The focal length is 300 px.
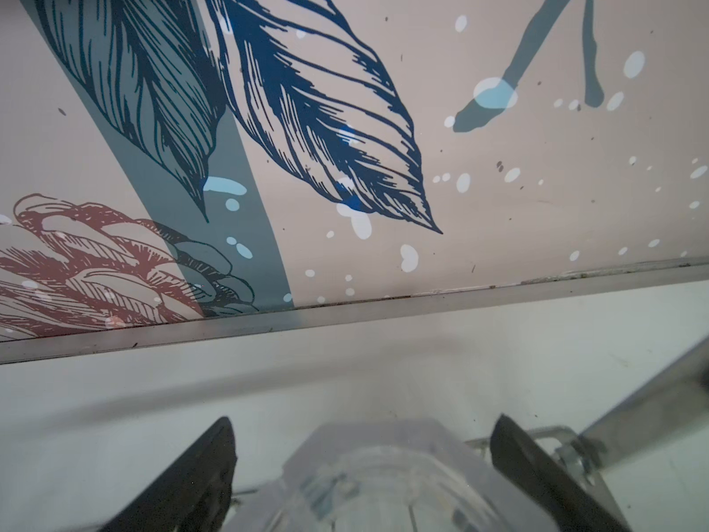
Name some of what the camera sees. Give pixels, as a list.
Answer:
- tumbler [382, 479]

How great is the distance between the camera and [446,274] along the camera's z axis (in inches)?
11.27

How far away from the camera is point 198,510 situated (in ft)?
0.261

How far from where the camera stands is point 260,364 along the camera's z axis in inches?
9.42

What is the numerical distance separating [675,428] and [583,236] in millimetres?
205

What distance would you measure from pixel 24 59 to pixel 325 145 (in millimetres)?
165

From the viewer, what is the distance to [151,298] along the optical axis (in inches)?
11.06

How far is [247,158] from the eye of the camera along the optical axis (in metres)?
0.208

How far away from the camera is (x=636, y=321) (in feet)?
0.776

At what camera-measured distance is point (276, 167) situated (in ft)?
0.701

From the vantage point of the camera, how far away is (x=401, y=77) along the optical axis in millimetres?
182

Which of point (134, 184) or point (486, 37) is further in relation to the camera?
point (134, 184)

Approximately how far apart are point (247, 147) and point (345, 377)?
0.169 m

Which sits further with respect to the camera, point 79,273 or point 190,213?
point 79,273

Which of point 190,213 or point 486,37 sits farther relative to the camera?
point 190,213

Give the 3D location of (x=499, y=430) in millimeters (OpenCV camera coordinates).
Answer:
(43, 46, 89)

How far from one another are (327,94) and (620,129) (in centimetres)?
21.1

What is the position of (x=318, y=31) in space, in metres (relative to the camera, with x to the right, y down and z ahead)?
(-0.020, -0.122, 0.165)
